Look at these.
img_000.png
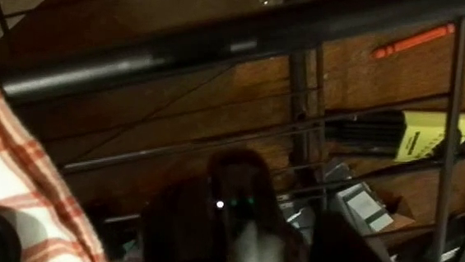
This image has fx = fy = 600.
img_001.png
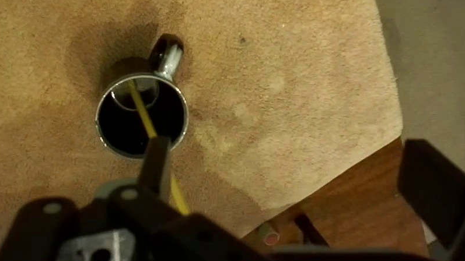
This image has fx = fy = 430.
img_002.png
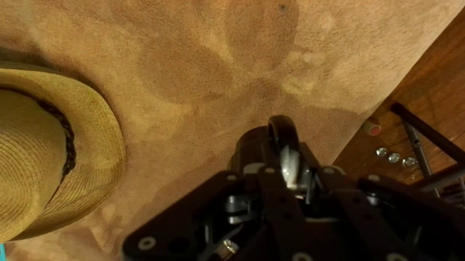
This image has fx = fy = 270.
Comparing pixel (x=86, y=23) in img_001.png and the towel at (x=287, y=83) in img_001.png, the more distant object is the towel at (x=287, y=83) in img_001.png.
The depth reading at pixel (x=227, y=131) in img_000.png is 58.6 centimeters.
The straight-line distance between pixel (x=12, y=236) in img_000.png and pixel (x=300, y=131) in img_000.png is 40.3 centimeters.
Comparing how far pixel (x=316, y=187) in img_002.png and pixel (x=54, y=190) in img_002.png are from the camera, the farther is pixel (x=54, y=190) in img_002.png.
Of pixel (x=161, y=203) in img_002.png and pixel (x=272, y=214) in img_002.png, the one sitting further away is pixel (x=161, y=203) in img_002.png.
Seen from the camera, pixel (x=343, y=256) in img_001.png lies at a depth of 9.8 centimeters.
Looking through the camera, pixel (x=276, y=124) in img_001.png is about 46.9 centimeters away.
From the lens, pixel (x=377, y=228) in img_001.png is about 58.8 centimeters away.
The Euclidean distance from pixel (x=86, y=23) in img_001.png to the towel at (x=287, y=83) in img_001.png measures 21.1 centimeters.
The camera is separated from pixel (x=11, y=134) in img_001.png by 39.0 centimeters.
